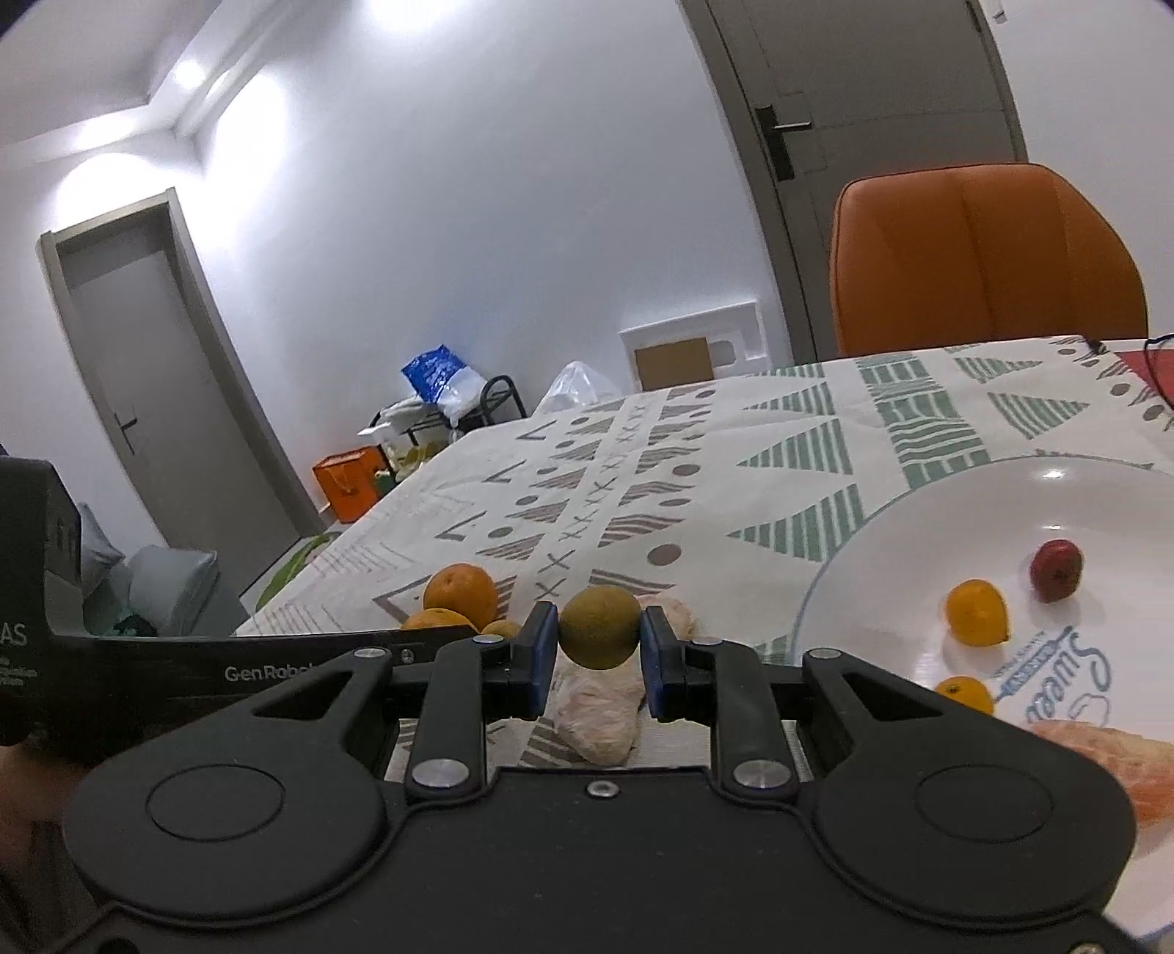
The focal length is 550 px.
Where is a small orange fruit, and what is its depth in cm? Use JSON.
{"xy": [462, 588], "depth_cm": 27.4}
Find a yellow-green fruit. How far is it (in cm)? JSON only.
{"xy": [601, 621], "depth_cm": 12.7}
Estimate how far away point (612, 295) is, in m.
1.683
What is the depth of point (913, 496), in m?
0.202
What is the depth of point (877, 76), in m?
1.049
